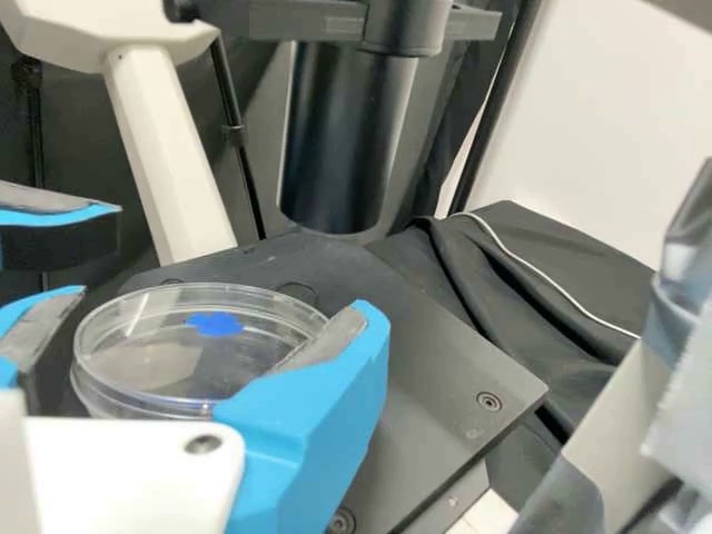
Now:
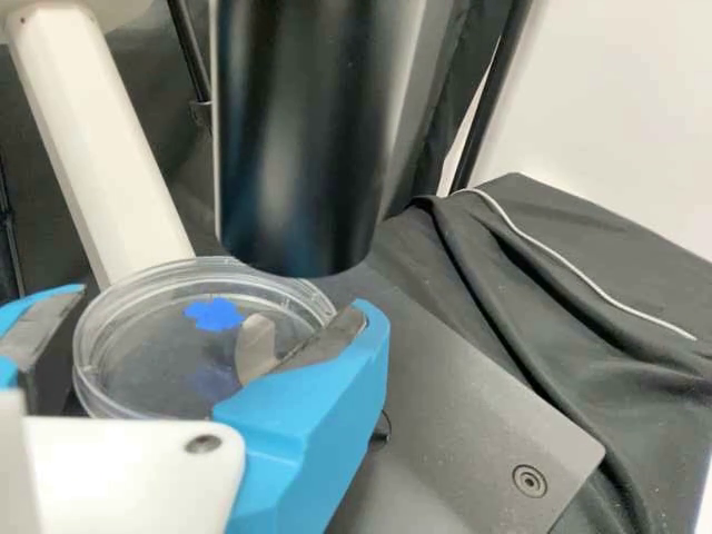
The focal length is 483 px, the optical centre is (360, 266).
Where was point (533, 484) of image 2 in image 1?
[491, 404]
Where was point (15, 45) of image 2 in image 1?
[112, 75]
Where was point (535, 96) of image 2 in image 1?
[525, 132]
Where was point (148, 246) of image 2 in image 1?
[204, 231]
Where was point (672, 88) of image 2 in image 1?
[646, 128]
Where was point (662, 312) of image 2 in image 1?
[634, 325]
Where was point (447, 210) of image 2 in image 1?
[444, 230]
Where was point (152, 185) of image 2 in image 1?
[208, 185]
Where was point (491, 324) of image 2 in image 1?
[478, 328]
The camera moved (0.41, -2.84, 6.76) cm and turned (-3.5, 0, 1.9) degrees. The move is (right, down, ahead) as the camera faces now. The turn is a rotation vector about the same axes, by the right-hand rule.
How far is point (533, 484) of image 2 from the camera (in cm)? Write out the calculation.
In image 1: (491, 404)
Lens distortion: small
Corrected for the turn = (491, 404) rotated by (3.5, 0, -1.9) degrees = (493, 368)
Shift in y = 368 − 484 = -116 px
Pixels from centre = 368 − 266 = 102 px
Depth = (focal length × move down − pixels from centre × move ahead) ÷ shift = (483 × (-2.84) − 102 × 6.76) ÷ (-116) = (-1371.72 − 689.52) ÷ (-116) = -2061.24 ÷ (-116) = 17.8 cm
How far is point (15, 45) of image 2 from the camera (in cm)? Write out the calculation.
In image 1: (112, 75)
Lens distortion: small
Corrected for the turn = (112, 75) rotated by (3.5, 0, -1.9) degrees = (99, 49)
Shift in x = 99 − 15 = 84 px
Pixels from centre = 99 − 360 = -261 px
Depth = (focal length × move right − pixels from centre × move ahead) ÷ shift = (483 × 0.41 − (-261) × 6.76) ÷ 84 = (198.03 − (-1764.36)) ÷ 84 = 1962.39 ÷ 84 = 23.4 cm
